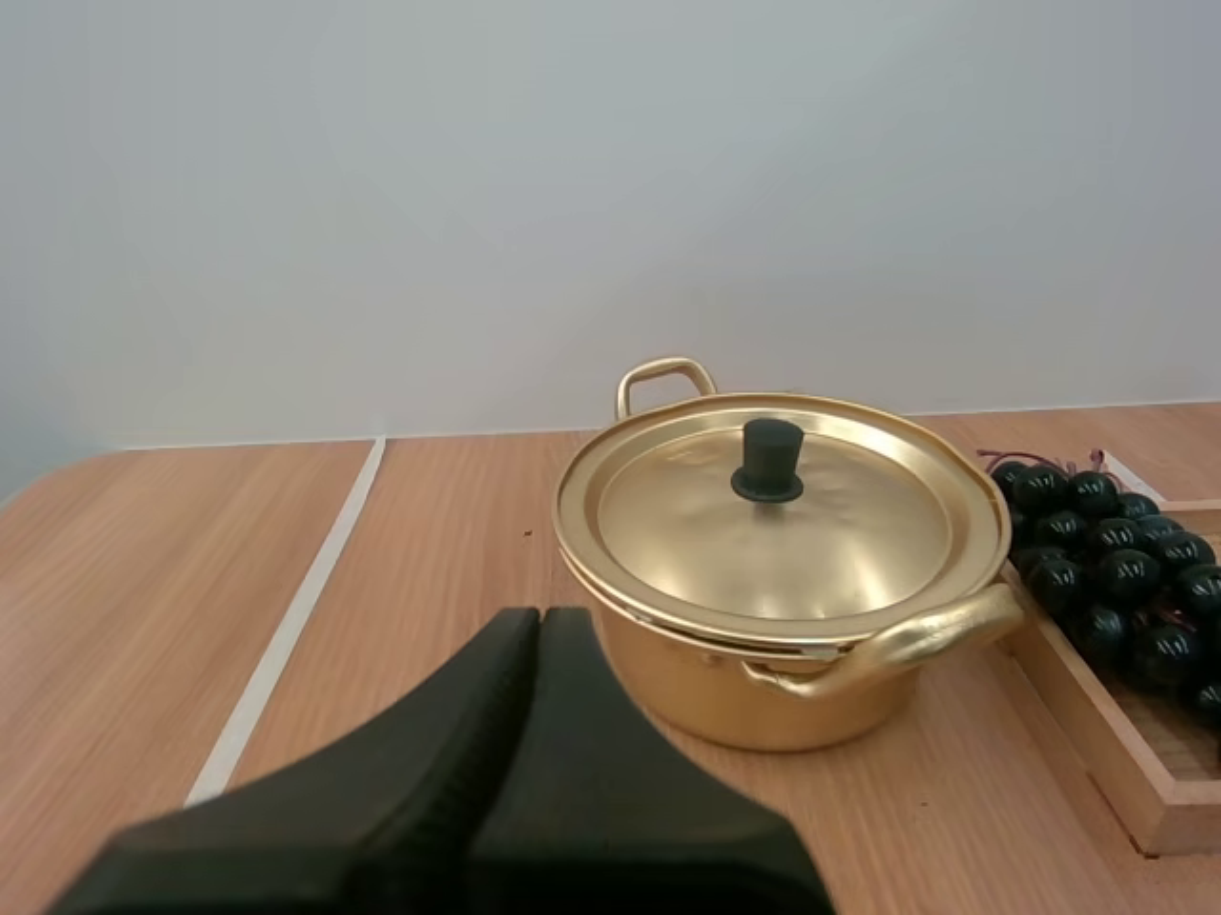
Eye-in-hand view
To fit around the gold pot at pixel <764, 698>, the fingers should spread 159 mm.
